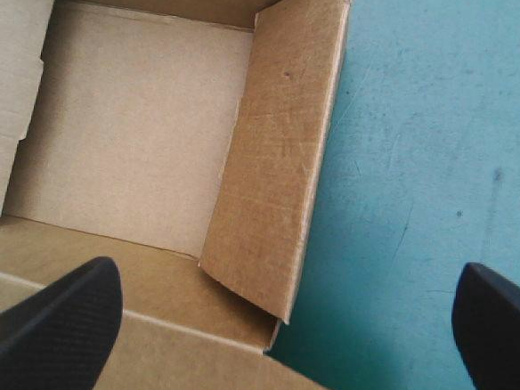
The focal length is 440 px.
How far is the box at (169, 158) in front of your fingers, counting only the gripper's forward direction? 218 millimetres
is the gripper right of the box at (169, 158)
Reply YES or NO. YES
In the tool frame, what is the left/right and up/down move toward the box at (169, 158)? 90 millimetres left / 34 millimetres down
